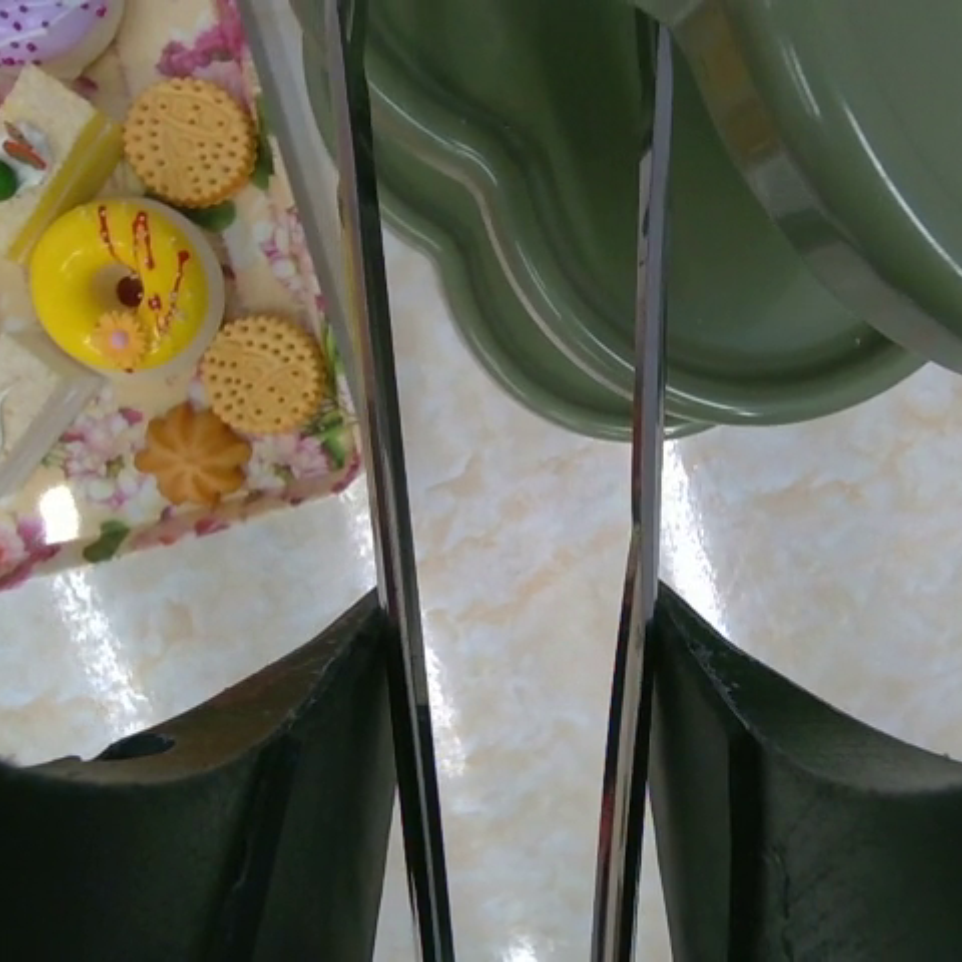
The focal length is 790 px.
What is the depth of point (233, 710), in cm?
8.4
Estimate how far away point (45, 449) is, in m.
0.32
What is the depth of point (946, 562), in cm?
36.5
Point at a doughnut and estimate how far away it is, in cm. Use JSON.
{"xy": [125, 275], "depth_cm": 29.0}
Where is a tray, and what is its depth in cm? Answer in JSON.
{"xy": [89, 510], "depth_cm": 32.9}
